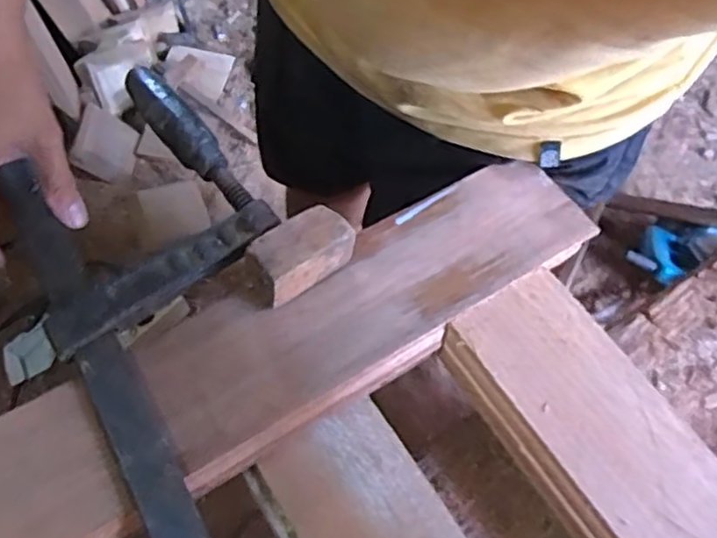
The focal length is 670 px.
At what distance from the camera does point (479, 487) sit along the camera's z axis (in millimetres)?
482

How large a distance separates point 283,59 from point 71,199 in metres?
0.29

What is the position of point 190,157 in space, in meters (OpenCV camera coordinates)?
(-0.122, -0.081, 0.465)

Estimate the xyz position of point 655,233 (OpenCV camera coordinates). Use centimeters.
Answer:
(52.9, -6.8, 132.1)

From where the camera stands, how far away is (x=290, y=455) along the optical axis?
43.7 centimetres

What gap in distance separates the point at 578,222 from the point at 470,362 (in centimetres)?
14.6

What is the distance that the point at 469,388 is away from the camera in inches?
18.54

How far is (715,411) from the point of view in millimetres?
551

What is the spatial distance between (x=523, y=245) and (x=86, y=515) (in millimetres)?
345

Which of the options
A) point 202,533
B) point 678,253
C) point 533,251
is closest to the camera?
point 202,533

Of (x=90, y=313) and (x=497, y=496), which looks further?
(x=497, y=496)

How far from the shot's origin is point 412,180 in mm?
655

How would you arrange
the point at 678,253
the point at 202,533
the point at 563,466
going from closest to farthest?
the point at 202,533
the point at 563,466
the point at 678,253

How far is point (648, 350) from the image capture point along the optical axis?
1.849 feet

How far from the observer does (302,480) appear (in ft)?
1.42

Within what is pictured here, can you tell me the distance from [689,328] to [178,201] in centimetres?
96.5

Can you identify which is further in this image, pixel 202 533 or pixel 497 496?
pixel 497 496

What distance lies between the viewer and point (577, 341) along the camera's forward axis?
0.48 metres

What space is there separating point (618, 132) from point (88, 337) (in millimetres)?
395

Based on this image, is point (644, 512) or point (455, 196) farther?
point (455, 196)

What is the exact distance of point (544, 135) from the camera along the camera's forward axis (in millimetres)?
508

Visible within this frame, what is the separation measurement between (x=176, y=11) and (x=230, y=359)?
4.176 feet

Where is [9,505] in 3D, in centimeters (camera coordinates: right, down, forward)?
(-20.0, 13.6, 35.9)
